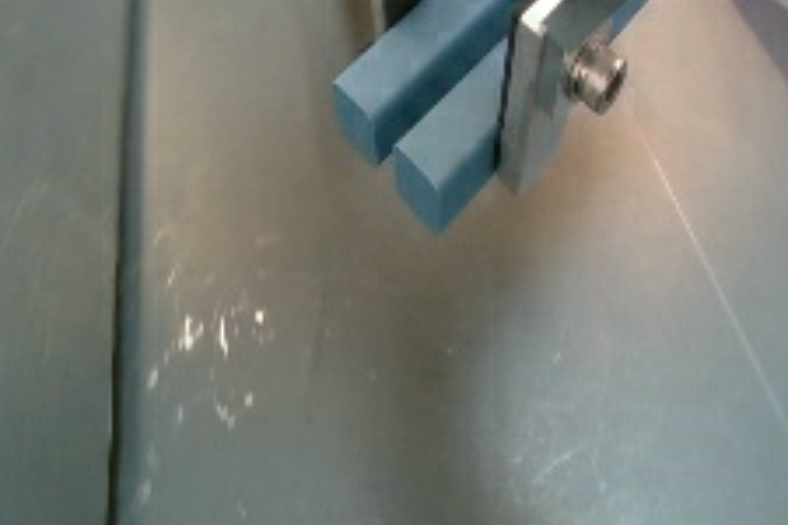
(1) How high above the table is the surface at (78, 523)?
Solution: 16 millimetres
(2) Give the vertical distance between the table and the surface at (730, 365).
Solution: 0 millimetres
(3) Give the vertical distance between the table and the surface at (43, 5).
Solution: 36 millimetres
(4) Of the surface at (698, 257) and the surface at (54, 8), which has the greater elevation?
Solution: the surface at (54, 8)
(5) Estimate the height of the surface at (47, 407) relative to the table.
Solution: 25 millimetres
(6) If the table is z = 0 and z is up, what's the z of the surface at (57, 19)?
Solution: 32 millimetres
